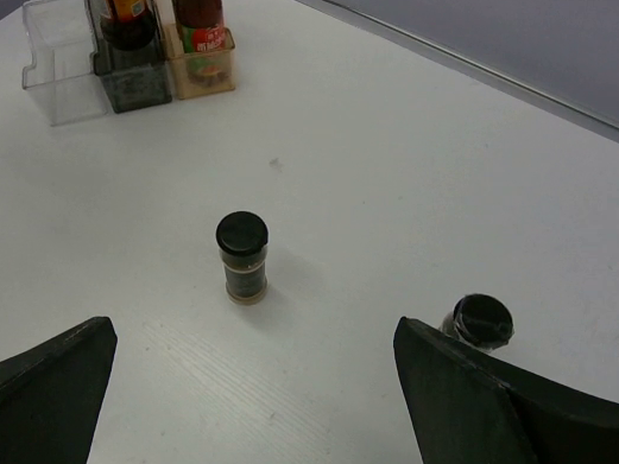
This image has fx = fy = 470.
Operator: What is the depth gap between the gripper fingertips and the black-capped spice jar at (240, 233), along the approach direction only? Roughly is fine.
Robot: Around 17 cm
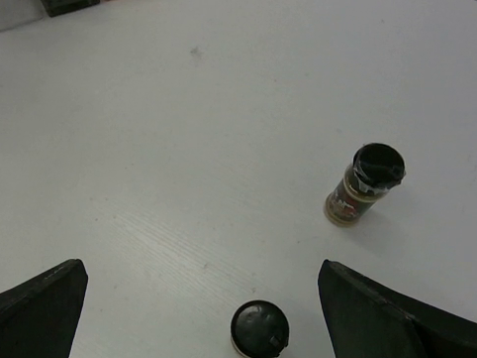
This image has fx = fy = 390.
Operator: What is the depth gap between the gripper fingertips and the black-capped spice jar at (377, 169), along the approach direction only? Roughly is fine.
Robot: Around 15 cm
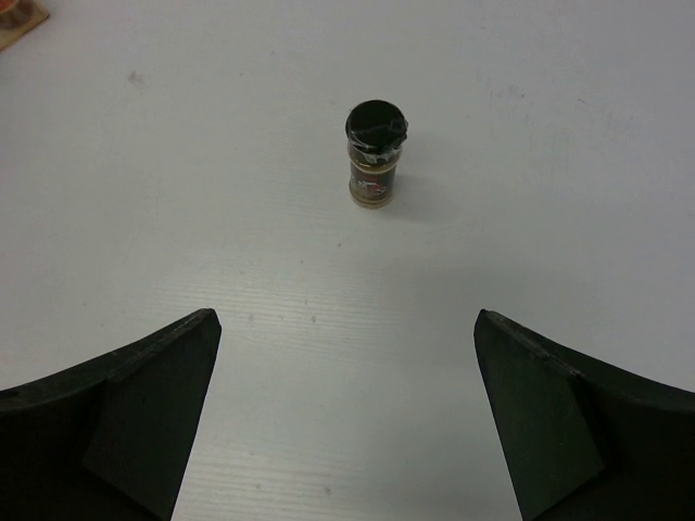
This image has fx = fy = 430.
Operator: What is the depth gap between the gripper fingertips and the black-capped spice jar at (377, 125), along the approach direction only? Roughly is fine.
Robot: Around 17 cm
